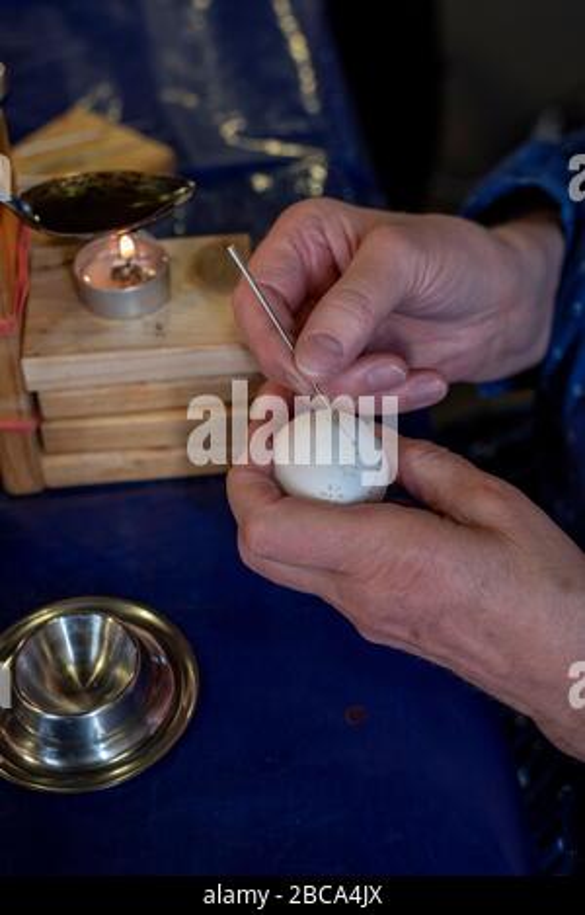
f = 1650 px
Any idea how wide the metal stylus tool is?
0.3 centimetres

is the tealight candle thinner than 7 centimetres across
yes

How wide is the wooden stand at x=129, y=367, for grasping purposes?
11.1 centimetres

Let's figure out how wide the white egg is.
4.5 centimetres

